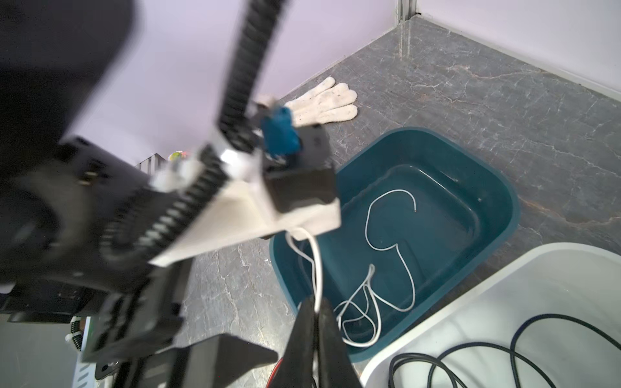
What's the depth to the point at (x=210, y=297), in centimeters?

32.1 cm

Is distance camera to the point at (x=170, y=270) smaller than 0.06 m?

no

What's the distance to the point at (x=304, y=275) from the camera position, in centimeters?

28.7 cm

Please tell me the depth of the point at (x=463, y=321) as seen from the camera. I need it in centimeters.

21.8 cm

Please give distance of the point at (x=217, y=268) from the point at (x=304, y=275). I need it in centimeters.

15.0 cm

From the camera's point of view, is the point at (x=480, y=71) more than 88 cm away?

no

